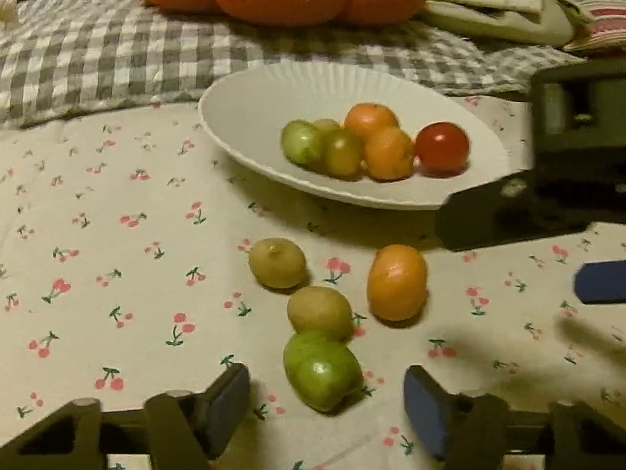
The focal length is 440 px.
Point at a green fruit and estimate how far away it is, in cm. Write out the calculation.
Pixel: (321, 370)
Edge pixels: (294, 334), (343, 398)
Apparent size = sqrt((343 - 294)^2 + (398 - 334)^2) = 81 px
True size: about 3.1 cm
Distance = focal length * true size / apparent size = 440 * 3.1 / 81 = 16.8 cm
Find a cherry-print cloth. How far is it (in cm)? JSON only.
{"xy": [42, 267], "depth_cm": 20.3}
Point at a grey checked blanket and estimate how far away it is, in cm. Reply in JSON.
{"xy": [87, 50], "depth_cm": 32.0}
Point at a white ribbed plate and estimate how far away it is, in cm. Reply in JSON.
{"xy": [246, 108], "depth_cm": 28.5}
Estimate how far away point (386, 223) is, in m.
0.253
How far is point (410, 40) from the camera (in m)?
0.421
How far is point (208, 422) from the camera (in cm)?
10.1
